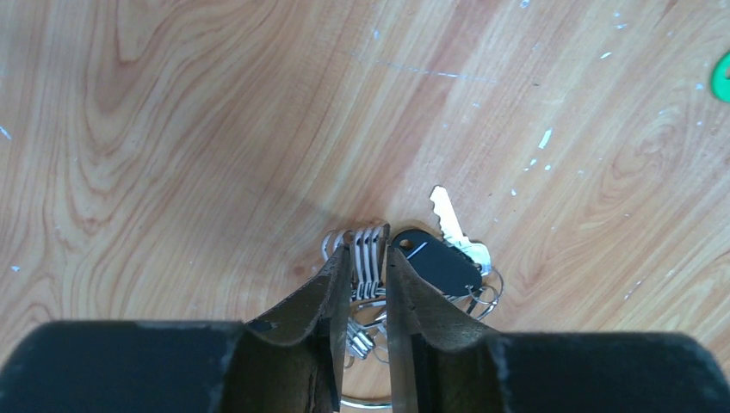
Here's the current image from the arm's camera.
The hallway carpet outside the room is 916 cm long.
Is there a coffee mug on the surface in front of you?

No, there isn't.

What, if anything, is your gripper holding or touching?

Your gripper is right over the bunch of keys and seems to be at or touching it, though a firm grip isn't clear.

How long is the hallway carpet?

916 cm

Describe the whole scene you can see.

You are looking down at a light wood-grain surface with scattered pale scuffs and chips. A bunch of keys on metal rings, including one with a black head, lies near your dark gripper fingers at the bottom. Part of a green object shows at the right edge.

Should the jaws be shifted right to match up with the black-headed key at pixel column 439, row 262? Write 1 for yes and 0 for no.

1

For alignment with the silver key at pixel column 449, row 219, would you move the gripper left or right?

right

